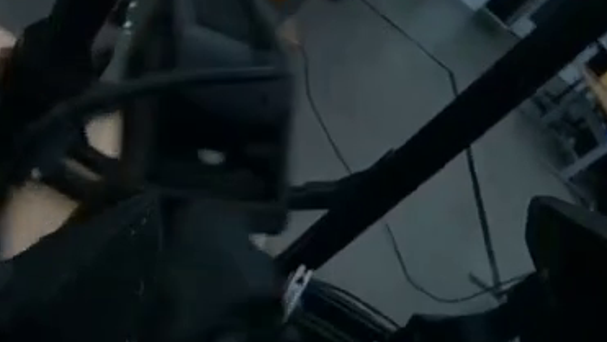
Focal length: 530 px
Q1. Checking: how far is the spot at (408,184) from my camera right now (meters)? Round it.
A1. 0.55m

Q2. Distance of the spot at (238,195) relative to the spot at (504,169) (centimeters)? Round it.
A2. 439cm

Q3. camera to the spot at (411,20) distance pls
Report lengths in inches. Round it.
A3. 196in

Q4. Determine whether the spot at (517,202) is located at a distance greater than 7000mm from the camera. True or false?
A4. False

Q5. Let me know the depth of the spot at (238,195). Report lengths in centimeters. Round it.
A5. 25cm

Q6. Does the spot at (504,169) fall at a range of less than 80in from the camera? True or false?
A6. False

